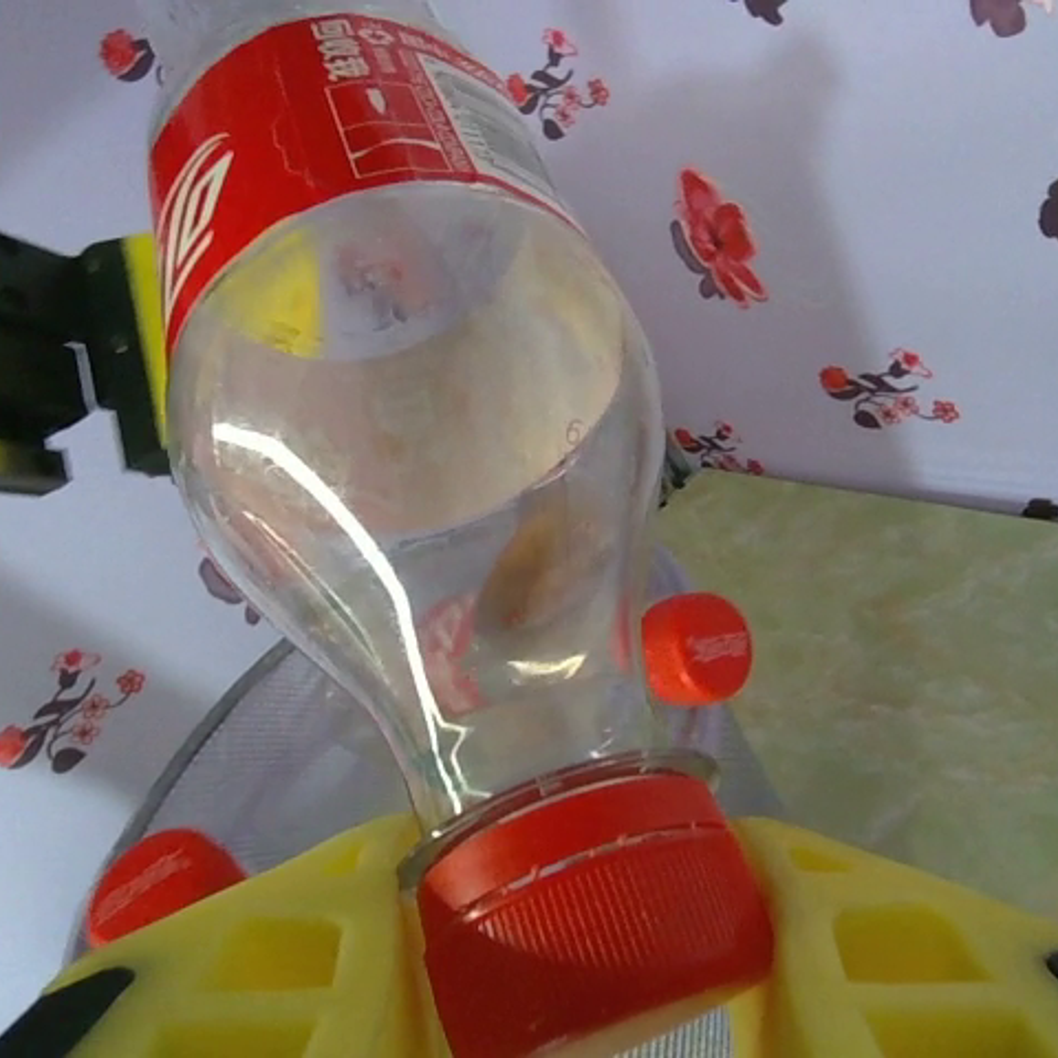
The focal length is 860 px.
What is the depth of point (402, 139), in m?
0.097
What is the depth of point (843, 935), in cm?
6.9
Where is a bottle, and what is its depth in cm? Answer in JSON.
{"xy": [417, 435], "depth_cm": 8.5}
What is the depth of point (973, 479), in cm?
65.0
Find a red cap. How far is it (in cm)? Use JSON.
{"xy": [607, 904], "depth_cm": 6.8}
